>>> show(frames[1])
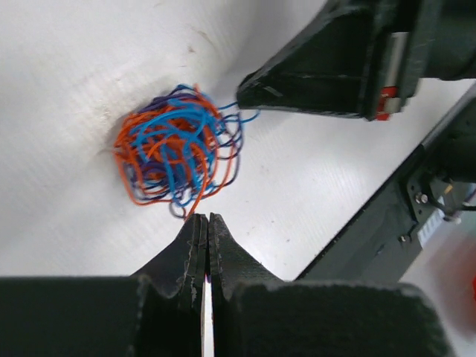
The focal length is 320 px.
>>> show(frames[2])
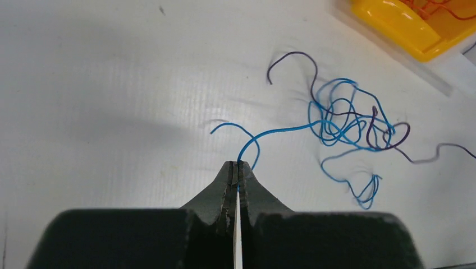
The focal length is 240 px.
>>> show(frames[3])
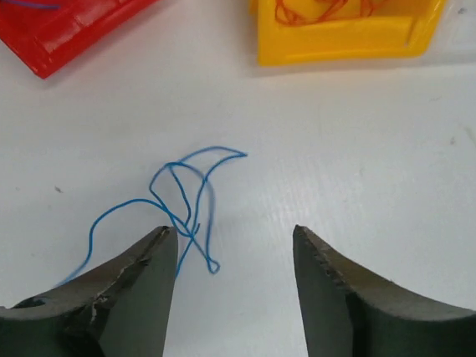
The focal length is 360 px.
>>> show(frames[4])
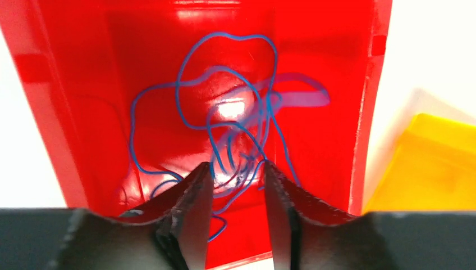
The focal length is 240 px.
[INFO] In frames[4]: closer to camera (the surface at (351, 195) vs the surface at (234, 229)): the surface at (351, 195)
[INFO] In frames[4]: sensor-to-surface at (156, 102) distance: 14.8 cm
